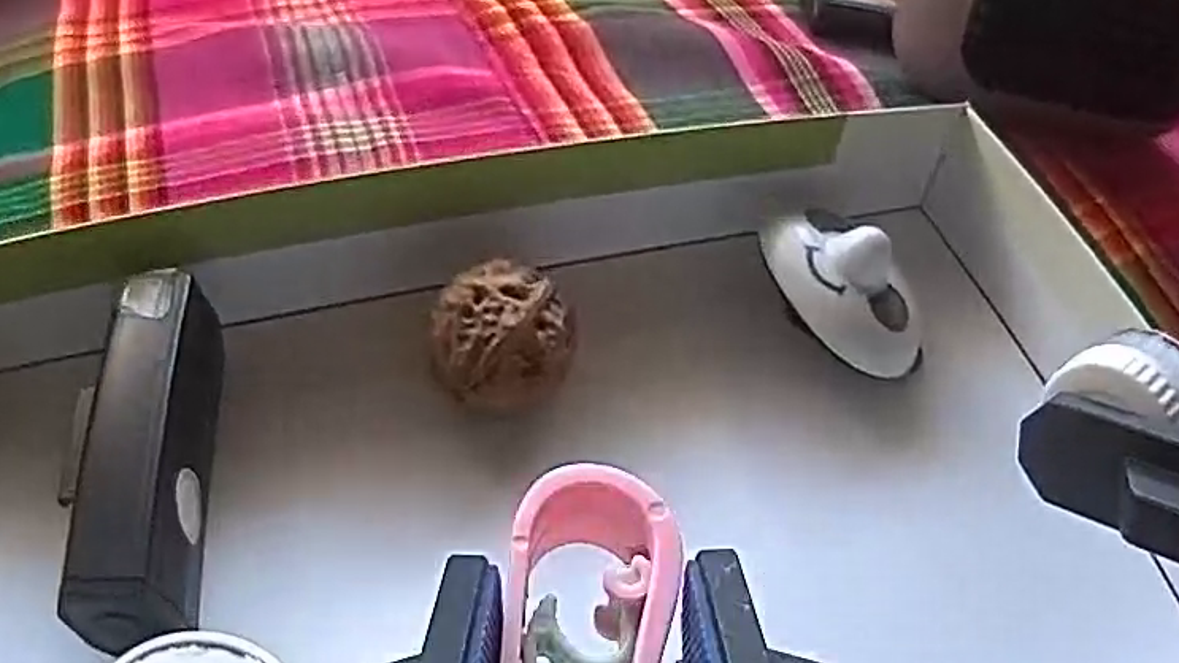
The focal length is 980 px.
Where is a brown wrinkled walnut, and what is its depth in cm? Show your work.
Pixel: (503, 332)
Edge pixels: (502, 259), (502, 411)
Size in pixels = 411 - 259 = 152 px
True size ≈ 2.8 cm
Depth = focal length · true size / size in pixels = 980 · 2.8 / 152 = 18.1 cm
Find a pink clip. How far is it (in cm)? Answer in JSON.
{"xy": [583, 503], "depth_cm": 11.9}
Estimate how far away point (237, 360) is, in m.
0.188
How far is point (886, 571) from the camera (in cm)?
17.6
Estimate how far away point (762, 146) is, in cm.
20.8
